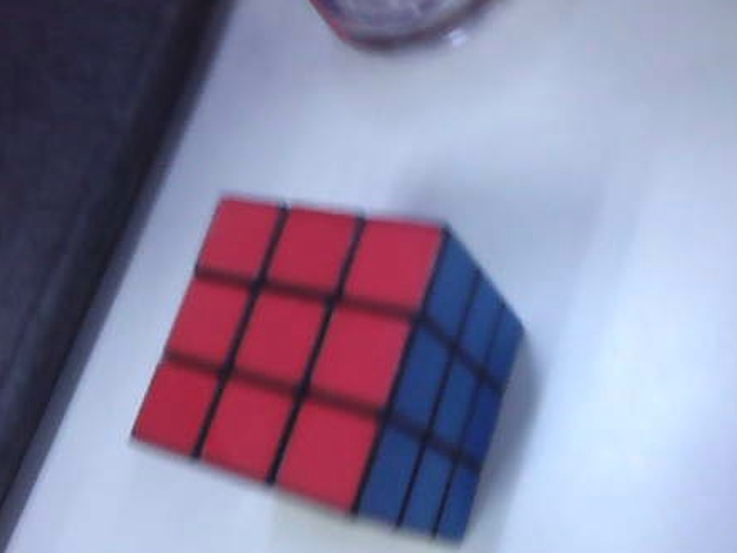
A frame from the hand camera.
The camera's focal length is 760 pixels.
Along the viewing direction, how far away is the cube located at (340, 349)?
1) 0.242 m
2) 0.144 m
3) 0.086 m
2
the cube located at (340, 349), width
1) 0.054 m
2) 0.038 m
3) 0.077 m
3
